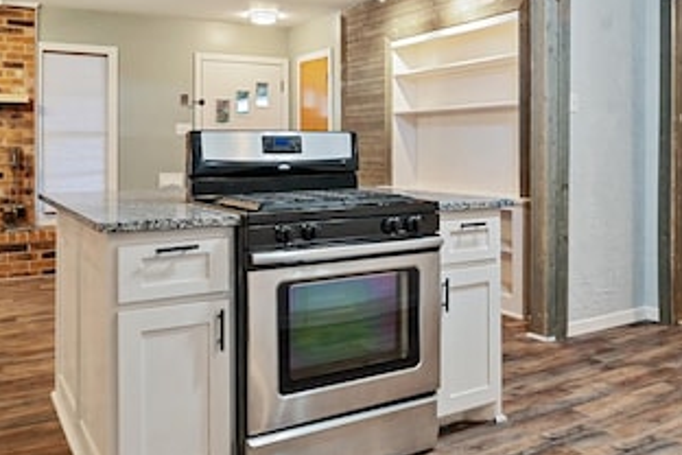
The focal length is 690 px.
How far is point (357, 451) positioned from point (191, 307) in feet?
2.69

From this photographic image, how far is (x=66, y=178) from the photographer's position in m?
6.54

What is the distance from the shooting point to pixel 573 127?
4096 mm

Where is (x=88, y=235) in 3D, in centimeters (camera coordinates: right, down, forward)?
(-85, 2, 234)

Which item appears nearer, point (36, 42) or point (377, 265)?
point (377, 265)

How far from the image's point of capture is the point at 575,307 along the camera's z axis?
423cm

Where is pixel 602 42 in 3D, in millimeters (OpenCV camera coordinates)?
(1620, -1151, 4166)

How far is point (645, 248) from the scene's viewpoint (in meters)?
4.52

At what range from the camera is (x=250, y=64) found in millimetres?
7224

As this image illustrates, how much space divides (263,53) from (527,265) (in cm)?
412

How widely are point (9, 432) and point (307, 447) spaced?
1.30 metres

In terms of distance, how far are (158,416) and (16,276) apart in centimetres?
443

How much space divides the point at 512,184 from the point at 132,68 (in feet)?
13.0

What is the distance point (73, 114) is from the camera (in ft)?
21.3

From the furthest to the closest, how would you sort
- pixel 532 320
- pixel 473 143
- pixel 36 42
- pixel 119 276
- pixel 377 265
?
pixel 36 42, pixel 473 143, pixel 532 320, pixel 377 265, pixel 119 276

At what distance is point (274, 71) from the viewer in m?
7.37

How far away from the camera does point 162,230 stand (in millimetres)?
2106

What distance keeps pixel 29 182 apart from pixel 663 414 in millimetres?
5503

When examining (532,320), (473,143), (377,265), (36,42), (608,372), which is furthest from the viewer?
(36,42)

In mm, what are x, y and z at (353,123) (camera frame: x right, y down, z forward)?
(111, -969, 6270)

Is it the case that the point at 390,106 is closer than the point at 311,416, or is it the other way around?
the point at 311,416

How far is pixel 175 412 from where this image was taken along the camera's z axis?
2193mm

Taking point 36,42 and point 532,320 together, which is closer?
point 532,320
